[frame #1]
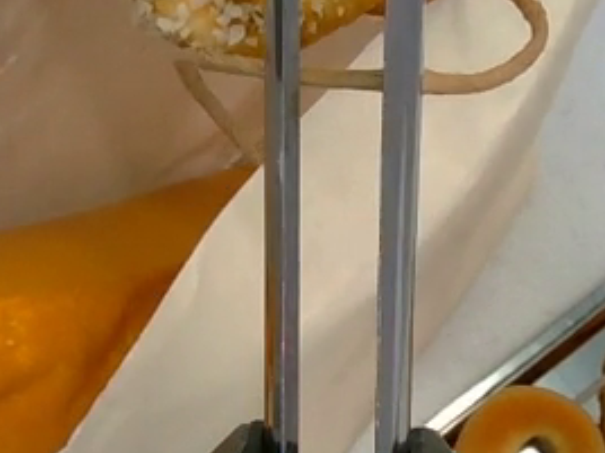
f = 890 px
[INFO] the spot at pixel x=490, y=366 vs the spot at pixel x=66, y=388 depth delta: 27.6 cm
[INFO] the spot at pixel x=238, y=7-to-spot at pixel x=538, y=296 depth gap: 31.4 cm
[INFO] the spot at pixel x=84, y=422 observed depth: 22.0 cm
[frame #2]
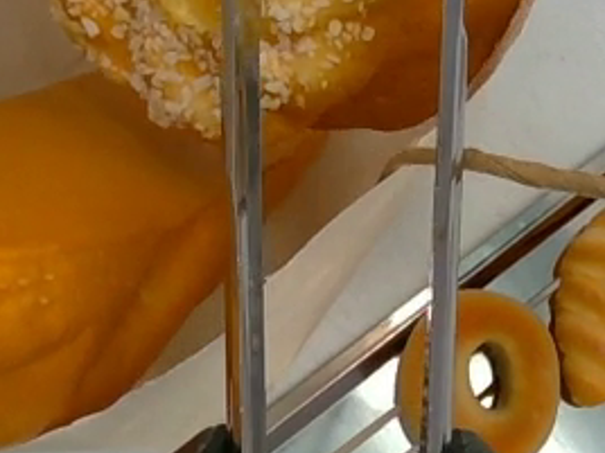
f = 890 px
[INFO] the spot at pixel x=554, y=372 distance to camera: 44.5 cm
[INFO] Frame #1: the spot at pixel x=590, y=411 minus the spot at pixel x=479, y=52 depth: 22.4 cm
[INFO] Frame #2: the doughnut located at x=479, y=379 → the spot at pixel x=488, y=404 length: 1.4 cm
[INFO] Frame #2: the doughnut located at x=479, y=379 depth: 44.7 cm
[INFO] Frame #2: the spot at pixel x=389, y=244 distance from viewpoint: 49.5 cm
